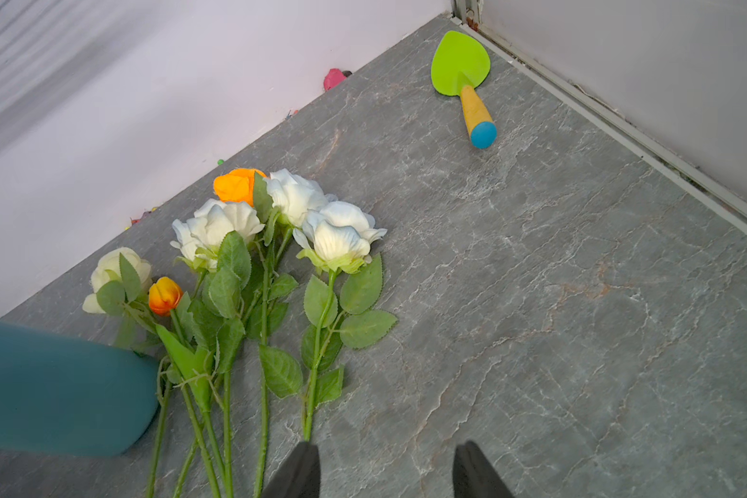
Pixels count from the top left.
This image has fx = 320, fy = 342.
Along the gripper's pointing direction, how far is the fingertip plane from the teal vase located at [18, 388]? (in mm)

Around 118 mm

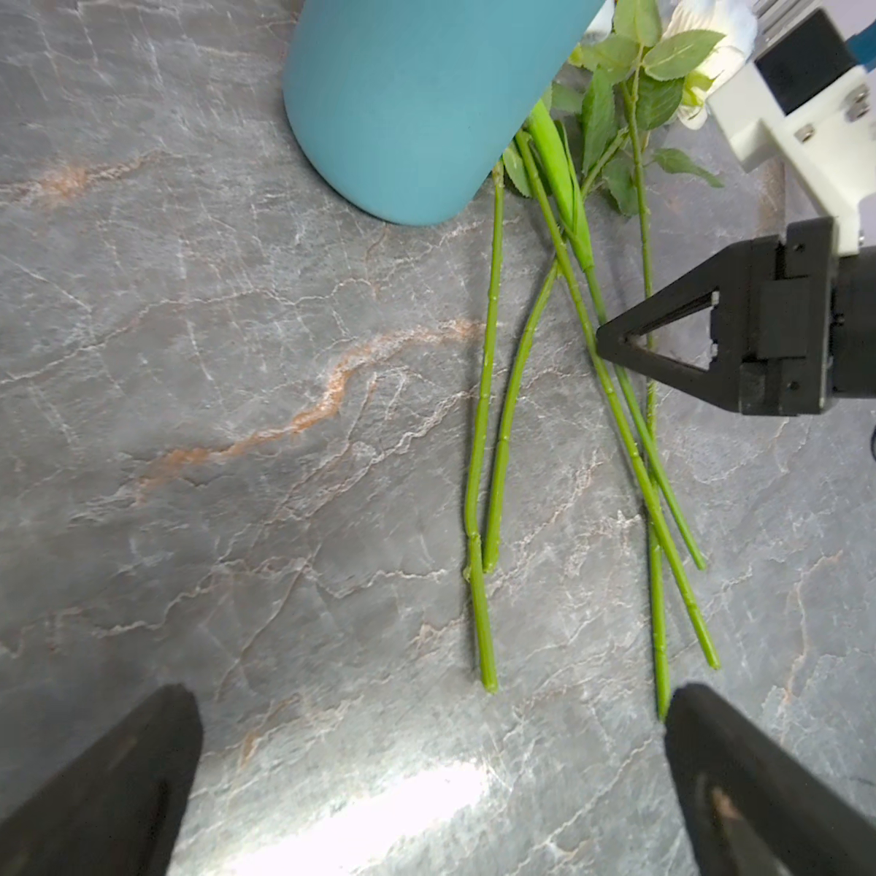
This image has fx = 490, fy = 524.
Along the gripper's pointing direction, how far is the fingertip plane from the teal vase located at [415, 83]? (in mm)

Around 145 mm

